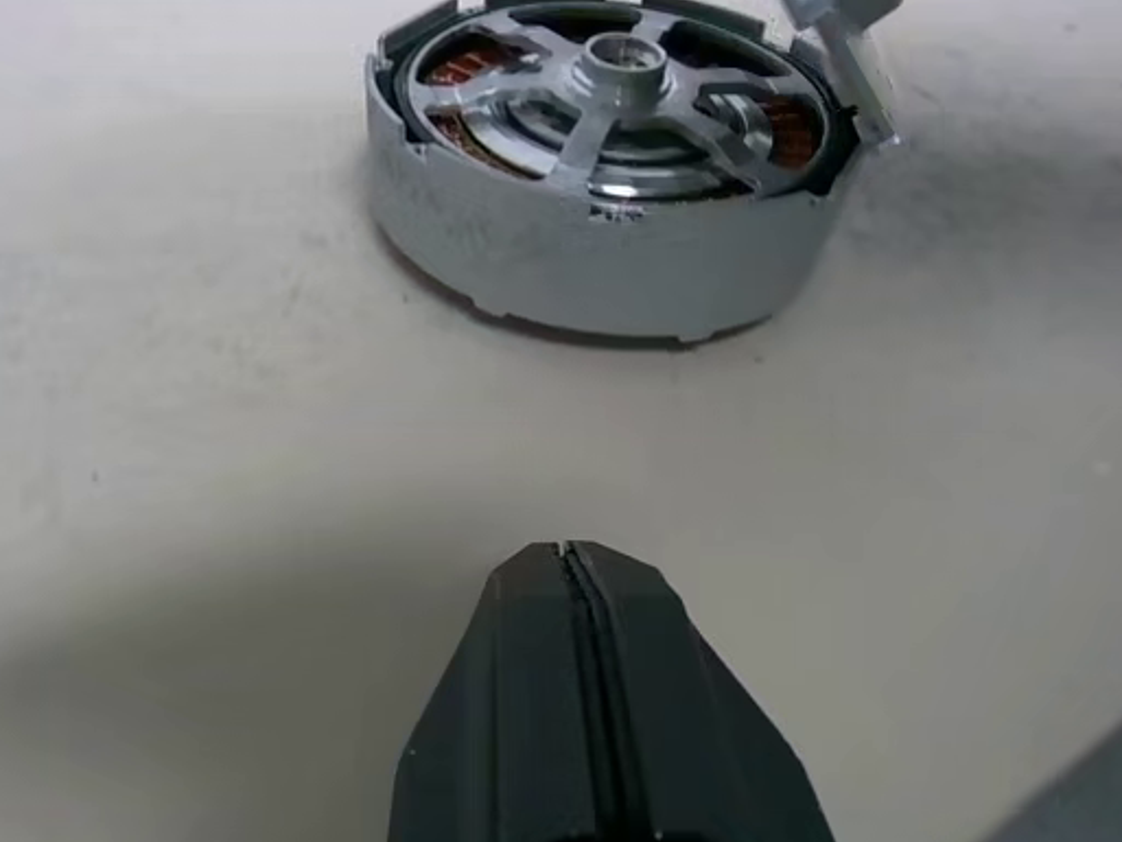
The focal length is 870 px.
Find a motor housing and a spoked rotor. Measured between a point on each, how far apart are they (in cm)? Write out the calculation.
Motor housing: at (602, 232), depth: about 13.7 cm
Spoked rotor: at (615, 90), depth: about 15.4 cm
Gap across the image: about 3.1 cm
Depth gap = 15.4 - 13.7 = 1.7 cm
Straight-line distance = sqrt(gap across the image^2 + depth gap^2) = sqrt(3.1^2 + 1.7^2) = 3.5 cm
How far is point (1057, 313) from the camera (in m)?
0.17
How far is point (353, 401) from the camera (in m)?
0.14
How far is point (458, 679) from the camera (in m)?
0.08
